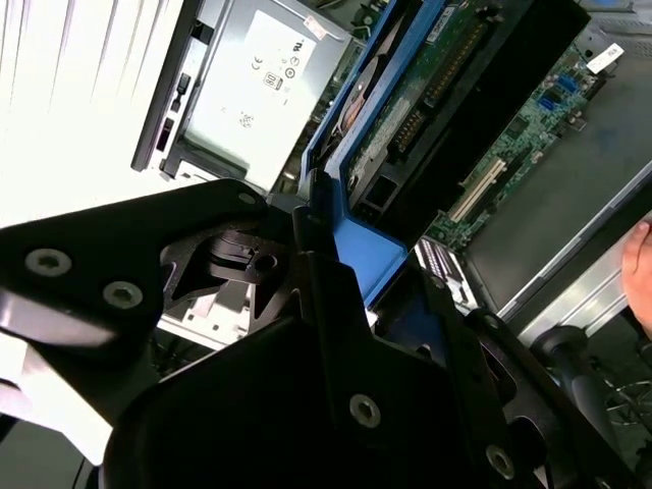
**Question:** Which lies at the greater depth: the spot at (90, 439) or the disk near (408, 113)?
**Answer:** the disk near (408, 113)

**Question:** Which lies at the greater depth: the spot at (472, 214) or the spot at (593, 17)?
**Answer:** the spot at (472, 214)

**Question:** Which lies at the greater depth: the spot at (549, 167) or the spot at (273, 335)?
**Answer:** the spot at (549, 167)

**Question:** Which lies at the greater depth: the spot at (96, 267) or the spot at (617, 76)?
**Answer:** the spot at (617, 76)

**Question:** Calculate the distance from the spot at (617, 76) to the disk near (408, 113). [cm] No need to be exact.
**Answer:** 40 centimeters

**Question:** Between the spot at (549, 167) and the spot at (472, 214), what's the distance (cm)? No need to be exact.
**Answer:** 10 centimeters

